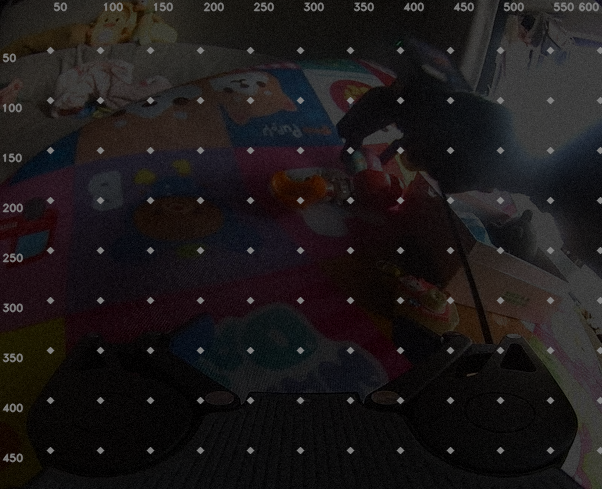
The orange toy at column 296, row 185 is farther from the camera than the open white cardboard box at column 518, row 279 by 3.4 inches.
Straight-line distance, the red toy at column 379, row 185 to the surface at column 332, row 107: 7.9 inches.
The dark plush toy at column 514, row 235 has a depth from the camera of 10.9 inches.
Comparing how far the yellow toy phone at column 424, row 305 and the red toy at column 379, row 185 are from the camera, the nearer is the yellow toy phone.
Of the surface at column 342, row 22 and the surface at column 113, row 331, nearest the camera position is the surface at column 113, row 331.
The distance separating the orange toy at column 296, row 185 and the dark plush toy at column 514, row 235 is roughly 10.8 inches.
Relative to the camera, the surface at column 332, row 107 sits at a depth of 17.9 inches.
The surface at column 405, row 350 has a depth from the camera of 4.7 inches.
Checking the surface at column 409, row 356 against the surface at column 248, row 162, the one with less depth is the surface at column 409, row 356.
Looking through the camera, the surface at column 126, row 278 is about 6.3 inches away.
